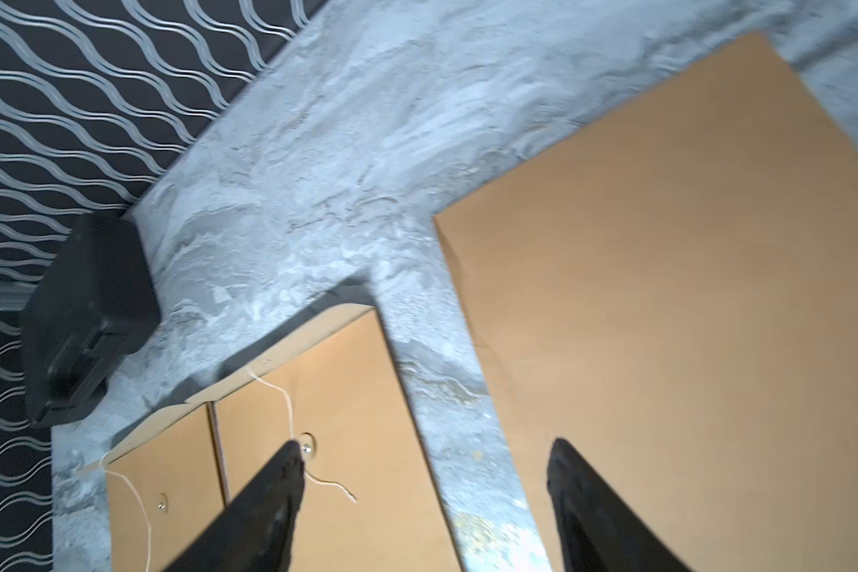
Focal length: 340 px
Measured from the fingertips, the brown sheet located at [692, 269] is 8.1 inches away.
